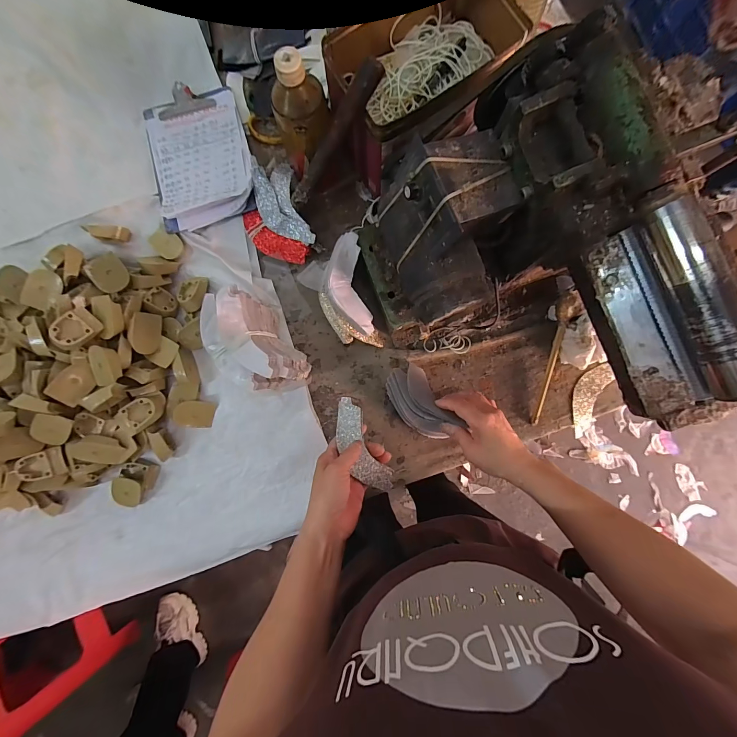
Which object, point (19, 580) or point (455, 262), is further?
point (19, 580)

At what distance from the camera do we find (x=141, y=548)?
20.23 inches

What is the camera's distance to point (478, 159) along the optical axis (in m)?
0.318

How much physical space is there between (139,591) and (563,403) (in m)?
0.703

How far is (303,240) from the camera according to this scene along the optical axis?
0.505m

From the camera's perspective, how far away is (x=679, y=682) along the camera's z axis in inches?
6.36

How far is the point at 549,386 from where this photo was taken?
20.00 inches

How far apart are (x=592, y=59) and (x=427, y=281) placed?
8.60 inches

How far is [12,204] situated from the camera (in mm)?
548

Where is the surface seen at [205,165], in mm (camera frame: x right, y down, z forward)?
(-256, -319, 526)

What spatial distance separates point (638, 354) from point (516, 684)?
0.919ft

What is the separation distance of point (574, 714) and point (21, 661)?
168.5cm

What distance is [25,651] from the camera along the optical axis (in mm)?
1067

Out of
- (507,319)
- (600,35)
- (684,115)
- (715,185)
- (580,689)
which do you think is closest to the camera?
(580,689)

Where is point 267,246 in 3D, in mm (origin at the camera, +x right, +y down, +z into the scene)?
(-158, -191, 523)

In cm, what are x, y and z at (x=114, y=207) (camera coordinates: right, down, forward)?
(-40.4, -25.6, 53.2)

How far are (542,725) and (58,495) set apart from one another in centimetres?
67.4

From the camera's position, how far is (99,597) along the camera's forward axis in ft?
1.681

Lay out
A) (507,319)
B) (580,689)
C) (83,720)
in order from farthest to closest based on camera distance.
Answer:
1. (83,720)
2. (507,319)
3. (580,689)

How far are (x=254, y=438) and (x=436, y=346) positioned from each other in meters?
0.315

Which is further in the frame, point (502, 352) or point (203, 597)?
point (203, 597)

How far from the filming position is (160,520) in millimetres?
515

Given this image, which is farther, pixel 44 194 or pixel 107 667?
pixel 107 667
